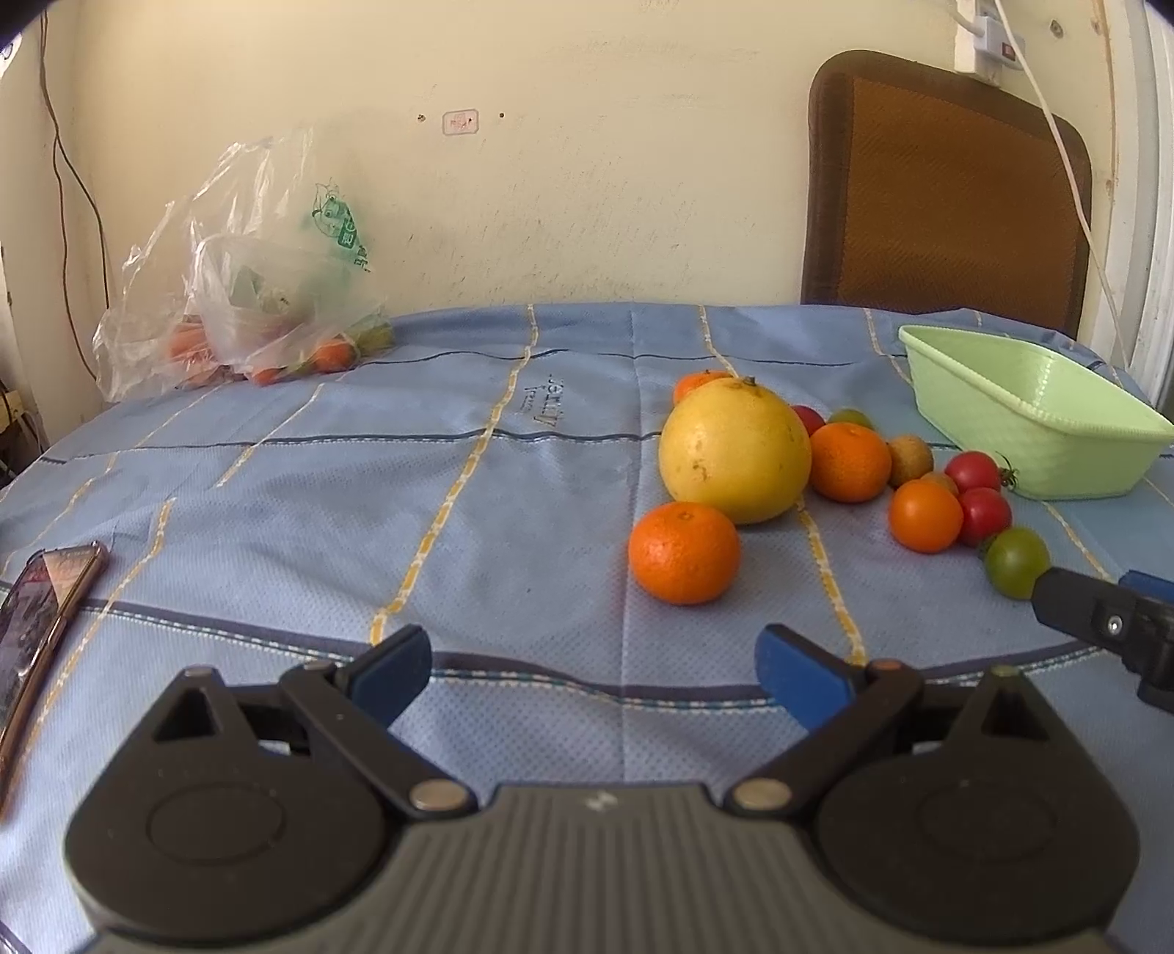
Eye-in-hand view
Does the orange at column 682, row 548 measure wider than 2cm across?
yes
Find the depth of the big yellow grapefruit at column 735, row 448. Tell me briefly.
19.8cm or so.
Give me the direct distance from the big yellow grapefruit at column 735, row 448 to the light green basket at column 1065, row 439. Answer in a sentence.
My estimate is 17.9cm.
What's the spatial distance between the green tomato at column 1017, row 558 and the orange at column 682, row 548? Tell me briefly.
About 13.7cm, straight-line.
